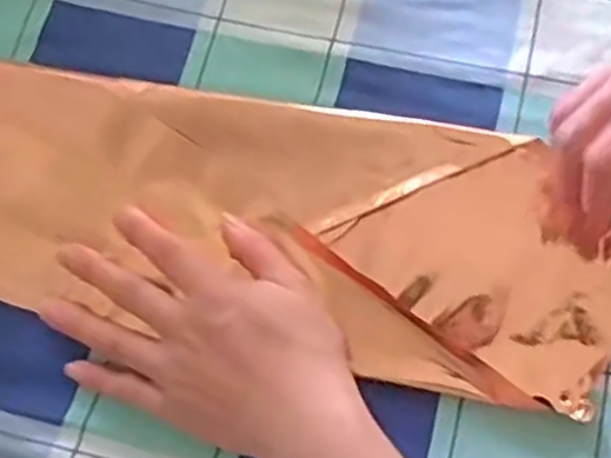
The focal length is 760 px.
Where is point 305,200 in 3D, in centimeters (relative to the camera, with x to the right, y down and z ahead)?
(0.0, -1.5, 39.8)

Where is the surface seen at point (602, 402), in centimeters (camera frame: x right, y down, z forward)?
(14.4, 8.4, 36.6)

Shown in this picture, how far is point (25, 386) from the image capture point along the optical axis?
0.40 meters

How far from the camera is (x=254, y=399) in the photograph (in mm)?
354

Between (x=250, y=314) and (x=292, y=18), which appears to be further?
(x=292, y=18)

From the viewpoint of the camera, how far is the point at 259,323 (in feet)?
1.19

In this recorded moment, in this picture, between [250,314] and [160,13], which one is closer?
[250,314]

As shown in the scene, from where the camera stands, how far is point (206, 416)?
36.3 cm

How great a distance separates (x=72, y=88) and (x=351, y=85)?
0.15m

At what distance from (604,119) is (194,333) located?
215mm

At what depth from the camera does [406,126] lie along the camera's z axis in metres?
0.40

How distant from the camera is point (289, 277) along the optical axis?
1.244 ft

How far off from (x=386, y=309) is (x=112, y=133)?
177 millimetres

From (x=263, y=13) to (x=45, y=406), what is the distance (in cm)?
23.6

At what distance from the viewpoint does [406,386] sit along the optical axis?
378mm

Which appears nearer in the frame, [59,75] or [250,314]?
[250,314]

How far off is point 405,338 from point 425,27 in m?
0.17

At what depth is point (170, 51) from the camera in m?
0.43

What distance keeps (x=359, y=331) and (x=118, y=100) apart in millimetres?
182

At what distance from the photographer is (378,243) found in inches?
15.78

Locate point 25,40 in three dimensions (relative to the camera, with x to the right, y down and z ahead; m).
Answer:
(-0.161, -0.109, 0.443)
